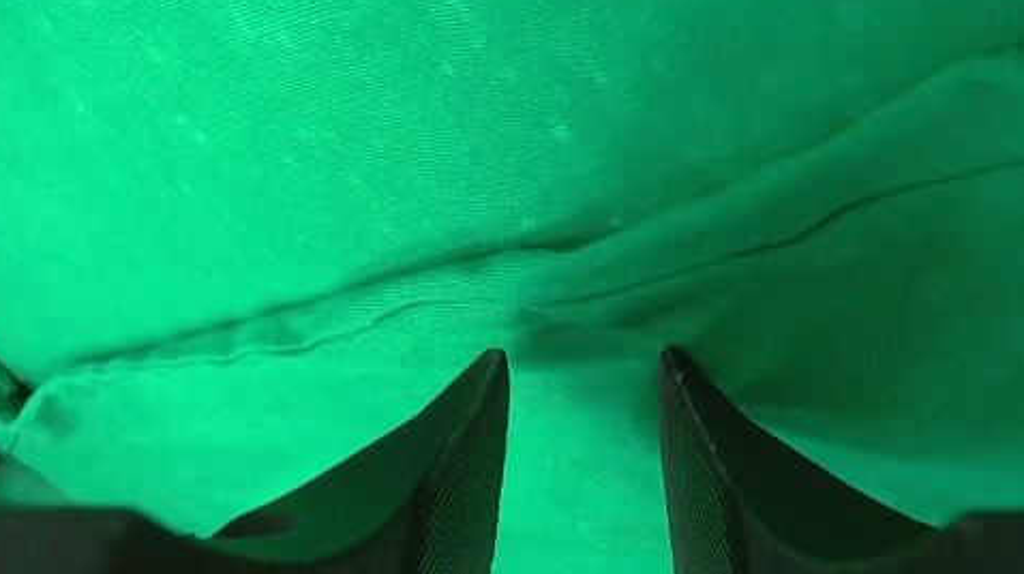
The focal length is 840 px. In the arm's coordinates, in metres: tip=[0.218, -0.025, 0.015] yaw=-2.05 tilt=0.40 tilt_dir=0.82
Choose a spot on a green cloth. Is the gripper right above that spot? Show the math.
Green cloth: pixel (834, 65)
Spot straight below the gripper: (593, 343)
Error right in the picture ≈ 0.031 m
Error up in the picture ≈ 0.061 m
Picture right, in the arm's axes = (cos(yaw), sin(yaw)) = (cos(-2.05), sin(-2.05)) = (-0.461, -0.887)
Picture up, in the arm's axes = (-sin(yaw), cos(yaw)) = (0.887, -0.461)
Move = error right · picture right + error up · picture up = 0.031 · (-0.461, -0.887) + 0.061 · (0.887, -0.461) = (0.040, -0.056) m
Target = tip + move = (0.218, -0.025) + (0.040, -0.056) = (0.258, -0.081) m
Length of the move = √(0.040² + (-0.056)²) = 0.069 m
Lined up (within 0.02 m)? 0.069 ≥ 0.02, so no
